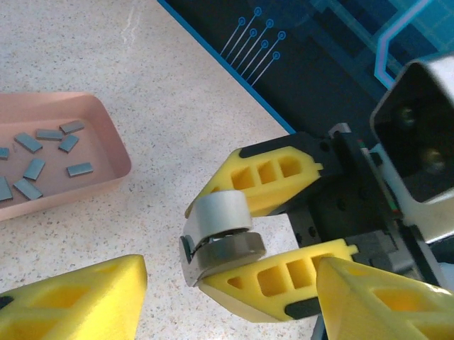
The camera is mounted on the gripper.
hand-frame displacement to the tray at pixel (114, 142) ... 148mm to the left, 54mm down, 255mm forward.
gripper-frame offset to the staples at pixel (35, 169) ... 219mm to the left, 66mm down, 200mm forward.
